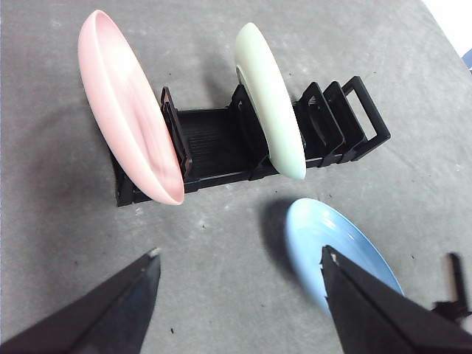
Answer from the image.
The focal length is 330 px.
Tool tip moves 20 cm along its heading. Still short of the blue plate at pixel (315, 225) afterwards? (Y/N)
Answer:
Y
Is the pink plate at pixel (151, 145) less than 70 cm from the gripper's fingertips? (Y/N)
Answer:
Y
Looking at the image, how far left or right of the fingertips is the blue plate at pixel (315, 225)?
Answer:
right 10.6 cm
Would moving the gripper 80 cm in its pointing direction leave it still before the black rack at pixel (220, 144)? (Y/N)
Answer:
N
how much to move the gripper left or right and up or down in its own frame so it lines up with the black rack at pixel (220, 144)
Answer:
left 3.2 cm, then down 5.3 cm
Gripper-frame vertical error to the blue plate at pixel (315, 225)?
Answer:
down 16.4 cm
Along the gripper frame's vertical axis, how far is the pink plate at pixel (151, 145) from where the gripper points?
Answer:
down 3.1 cm
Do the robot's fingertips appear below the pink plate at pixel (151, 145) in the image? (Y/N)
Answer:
Y
